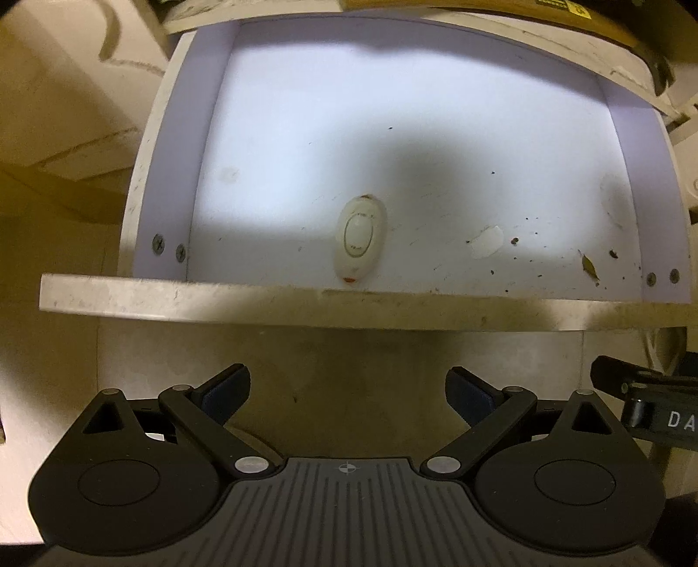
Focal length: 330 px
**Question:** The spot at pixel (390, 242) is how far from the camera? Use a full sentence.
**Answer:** The spot at pixel (390, 242) sits 21.9 cm from the camera.

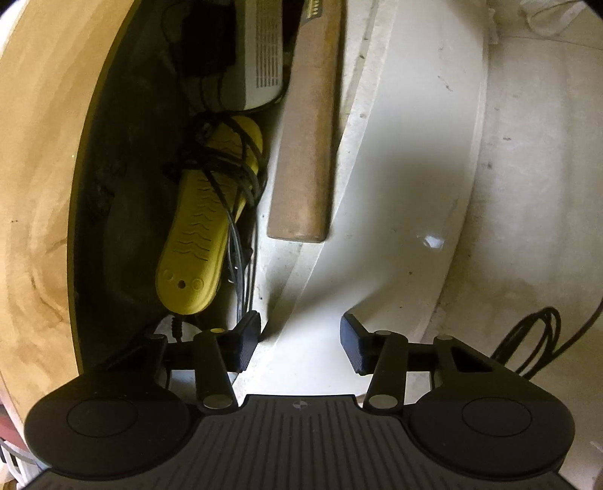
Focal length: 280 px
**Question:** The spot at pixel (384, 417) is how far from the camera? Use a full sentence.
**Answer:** The spot at pixel (384, 417) sits 5.4 cm from the camera.

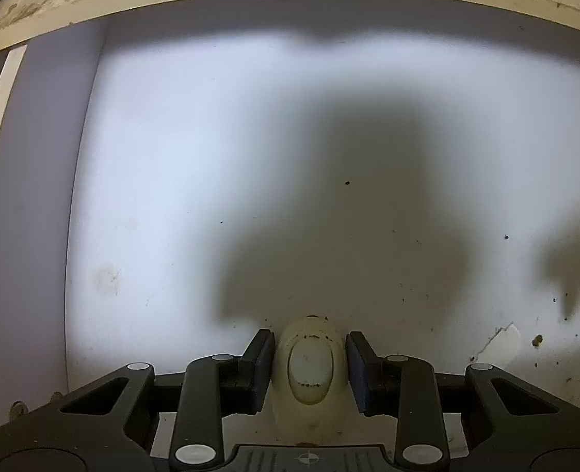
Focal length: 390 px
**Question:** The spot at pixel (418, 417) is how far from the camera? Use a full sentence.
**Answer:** The spot at pixel (418, 417) sits 7.0 cm from the camera.

